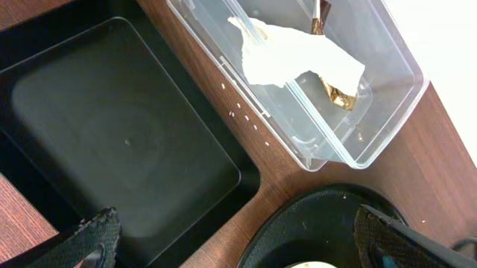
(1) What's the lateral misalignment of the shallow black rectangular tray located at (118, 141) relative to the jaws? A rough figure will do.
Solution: left by 14 centimetres
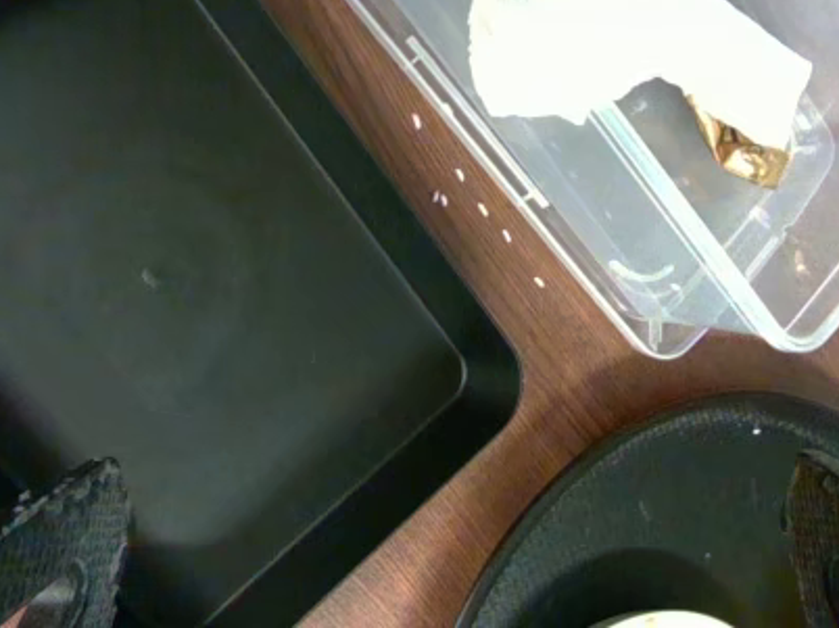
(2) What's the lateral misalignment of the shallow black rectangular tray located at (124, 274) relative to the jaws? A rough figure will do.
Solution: left by 14 centimetres
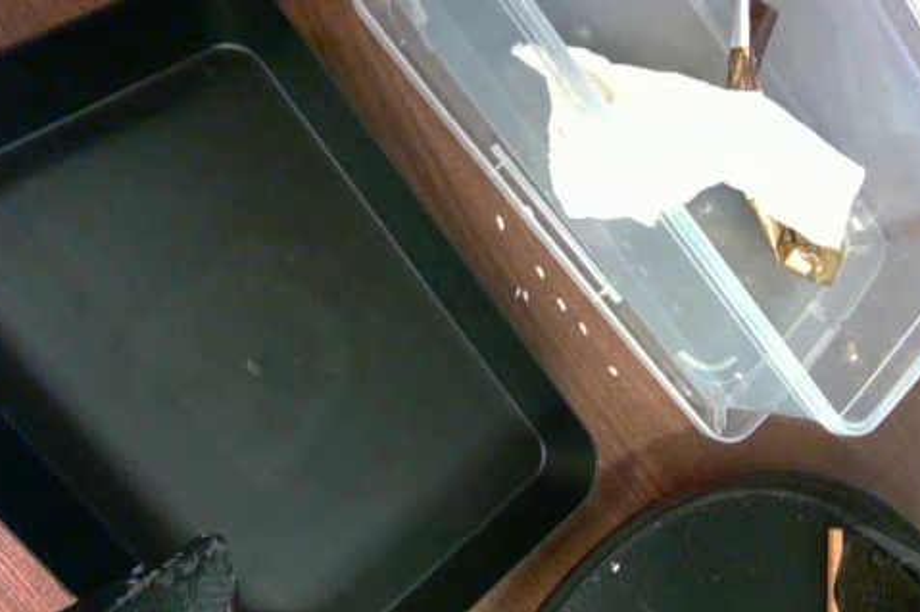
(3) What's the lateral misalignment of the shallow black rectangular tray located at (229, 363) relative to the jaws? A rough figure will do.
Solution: left by 14 centimetres
